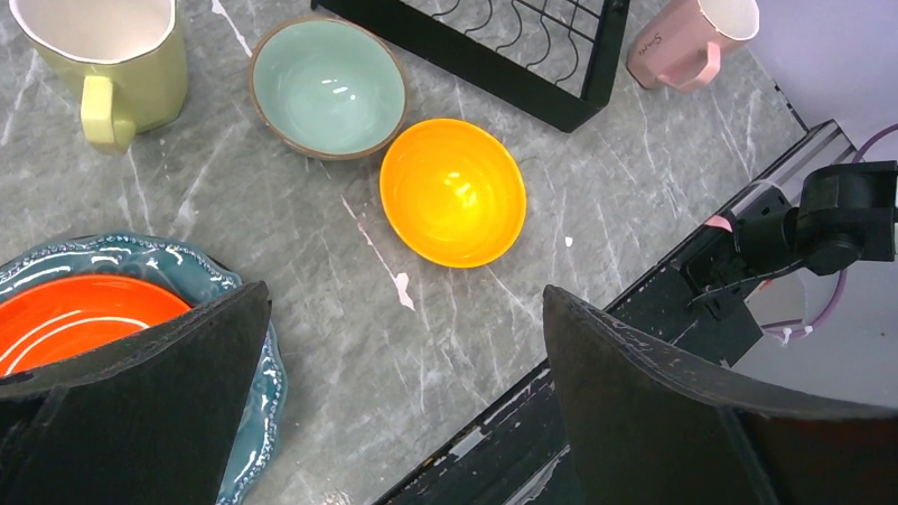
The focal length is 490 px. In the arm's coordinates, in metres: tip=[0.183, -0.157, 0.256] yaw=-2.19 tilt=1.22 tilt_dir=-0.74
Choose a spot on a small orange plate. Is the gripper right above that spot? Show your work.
Small orange plate: pixel (78, 311)
Going straight down, the gripper lands at: (310, 355)
Offset right in the picture ≈ -0.148 m
Offset up in the picture ≈ 0.017 m
Picture right, in the arm's axes = (cos(yaw), sin(yaw)) = (cos(-2.19), sin(-2.19)) = (-0.580, -0.814)
Picture up, in the arm's axes = (-sin(yaw), cos(yaw)) = (0.814, -0.580)
Move = offset right * picture right + offset up * picture up = -0.148 * (-0.580, -0.814) + 0.017 * (0.814, -0.580) = (0.100, 0.111) m
New position = tip + move = (0.183, -0.157) + (0.100, 0.111) = (0.283, -0.046) m
Distance to move = sqrt(0.100^2 + 0.111^2) = 0.149 m
Lined up (within 0.02 m)? 0.149 >= 0.02, so no
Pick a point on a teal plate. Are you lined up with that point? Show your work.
Teal plate: pixel (167, 263)
Going straight down, the gripper lands at: (310, 355)
Offset right in the picture ≈ -0.103 m
Offset up in the picture ≈ 0.051 m
Picture right, in the arm's axes = (cos(yaw), sin(yaw)) = (cos(-2.19), sin(-2.19)) = (-0.580, -0.814)
Picture up, in the arm's axes = (-sin(yaw), cos(yaw)) = (0.814, -0.580)
Move = offset right * picture right + offset up * picture up = -0.103 * (-0.580, -0.814) + 0.051 * (0.814, -0.580) = (0.101, 0.054) m
New position = tip + move = (0.183, -0.157) + (0.101, 0.054) = (0.284, -0.103) m
Distance to move = sqrt(0.101^2 + 0.054^2) = 0.115 m
Lined up (within 0.02 m)? 0.115 >= 0.02, so no
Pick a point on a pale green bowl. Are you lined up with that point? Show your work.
Pale green bowl: pixel (326, 74)
Going straight down, the gripper lands at: (310, 355)
Offset right in the picture ≈ -0.011 m (measured parallel to the ground, though from here the point appears right of the landing spot)
Offset up in the picture ≈ 0.221 m
Picture right, in the arm's axes = (cos(yaw), sin(yaw)) = (cos(-2.19), sin(-2.19)) = (-0.580, -0.814)
Picture up, in the arm's axes = (-sin(yaw), cos(yaw)) = (0.814, -0.580)
Move = offset right * picture right + offset up * picture up = -0.011 * (-0.580, -0.814) + 0.221 * (0.814, -0.580) = (0.186, -0.119) m
New position = tip + move = (0.183, -0.157) + (0.186, -0.119) = (0.369, -0.276) m
Distance to move = sqrt(0.186^2 + (-0.119)^2) = 0.221 m
Lined up (within 0.02 m)? 0.221 >= 0.02, so no
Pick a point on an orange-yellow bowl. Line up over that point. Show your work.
Orange-yellow bowl: pixel (451, 177)
Going straight down, the gripper lands at: (310, 355)
Offset right in the picture ≈ 0.105 m
Offset up in the picture ≈ 0.152 m
Picture right, in the arm's axes = (cos(yaw), sin(yaw)) = (cos(-2.19), sin(-2.19)) = (-0.580, -0.814)
Picture up, in the arm's axes = (-sin(yaw), cos(yaw)) = (0.814, -0.580)
Move = offset right * picture right + offset up * picture up = 0.105 * (-0.580, -0.814) + 0.152 * (0.814, -0.580) = (0.063, -0.174) m
New position = tip + move = (0.183, -0.157) + (0.063, -0.174) = (0.246, -0.331) m
Distance to move = sqrt(0.063^2 + (-0.174)^2) = 0.185 m
Lined up already (within 0.02 m)? 0.185 >= 0.02, so no
